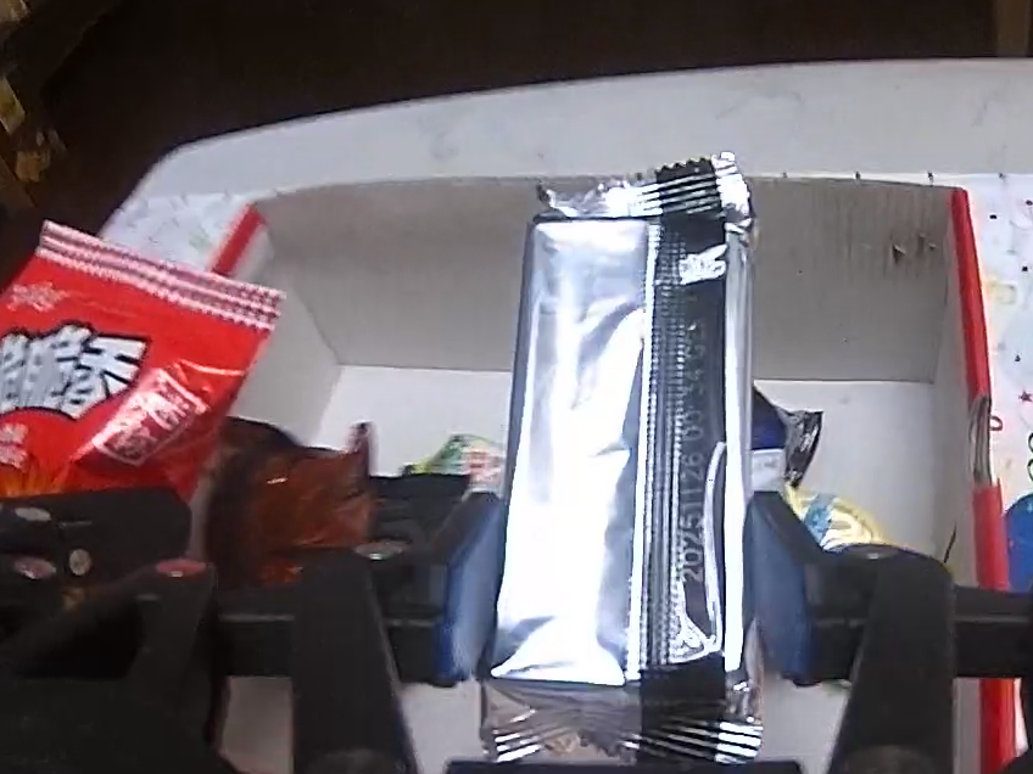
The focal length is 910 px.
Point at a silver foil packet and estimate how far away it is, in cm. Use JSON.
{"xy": [623, 595], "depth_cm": 13.3}
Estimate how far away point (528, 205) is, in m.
0.338
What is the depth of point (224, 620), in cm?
8.5
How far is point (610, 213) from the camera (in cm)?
17.4
